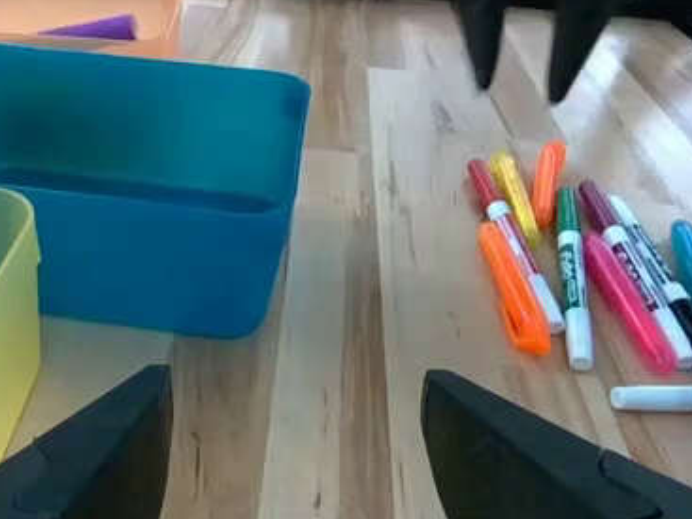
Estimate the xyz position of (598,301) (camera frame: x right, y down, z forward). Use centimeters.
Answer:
(11.9, 2.0, 31.2)

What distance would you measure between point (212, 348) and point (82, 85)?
0.164 meters

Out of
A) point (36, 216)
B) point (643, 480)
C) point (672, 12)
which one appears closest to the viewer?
point (643, 480)

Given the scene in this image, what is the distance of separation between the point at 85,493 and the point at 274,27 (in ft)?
1.838

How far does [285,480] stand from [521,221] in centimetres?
20.6

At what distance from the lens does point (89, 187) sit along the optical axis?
0.327 meters

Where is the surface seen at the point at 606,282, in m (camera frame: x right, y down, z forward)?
(0.123, 0.011, 0.314)

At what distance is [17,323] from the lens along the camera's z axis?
0.192 metres

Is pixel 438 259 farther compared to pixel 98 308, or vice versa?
pixel 438 259

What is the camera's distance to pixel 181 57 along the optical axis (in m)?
0.488

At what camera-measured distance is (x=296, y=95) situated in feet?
0.995

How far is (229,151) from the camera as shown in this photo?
32.8 centimetres

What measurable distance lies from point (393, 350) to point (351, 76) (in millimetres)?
294

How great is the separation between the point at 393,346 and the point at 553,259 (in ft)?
0.377

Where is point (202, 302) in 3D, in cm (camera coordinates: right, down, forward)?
(-5.8, 1.7, 23.9)

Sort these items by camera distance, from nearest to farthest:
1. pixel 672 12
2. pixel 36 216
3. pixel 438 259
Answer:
pixel 36 216 < pixel 438 259 < pixel 672 12

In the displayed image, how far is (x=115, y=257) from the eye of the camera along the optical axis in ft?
0.734

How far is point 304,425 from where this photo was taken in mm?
225

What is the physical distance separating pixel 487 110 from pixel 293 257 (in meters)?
0.241

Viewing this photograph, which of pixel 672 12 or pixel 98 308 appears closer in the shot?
pixel 98 308

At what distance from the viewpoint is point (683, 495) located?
0.070 meters

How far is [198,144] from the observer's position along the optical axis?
0.327 meters

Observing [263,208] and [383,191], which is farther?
[383,191]
